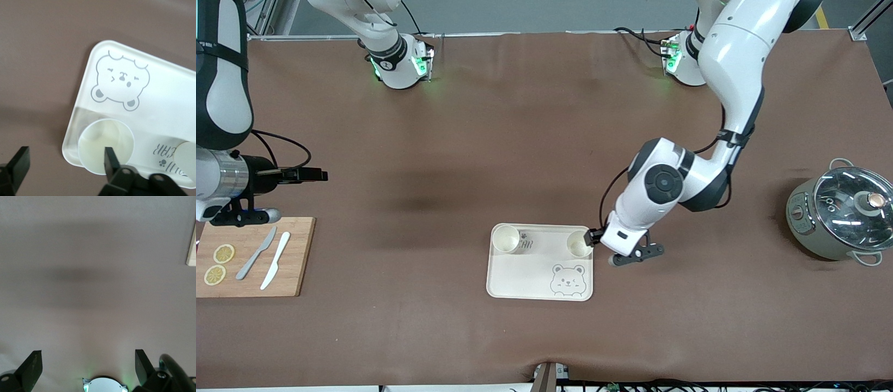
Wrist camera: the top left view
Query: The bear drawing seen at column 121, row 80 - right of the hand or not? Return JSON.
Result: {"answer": true}
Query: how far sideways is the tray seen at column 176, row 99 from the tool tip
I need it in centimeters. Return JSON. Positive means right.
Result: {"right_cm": 20.1}
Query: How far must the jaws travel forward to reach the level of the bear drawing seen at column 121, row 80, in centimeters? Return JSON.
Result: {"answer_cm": 12.9}
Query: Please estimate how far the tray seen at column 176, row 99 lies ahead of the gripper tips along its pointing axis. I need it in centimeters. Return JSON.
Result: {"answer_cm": 14.9}
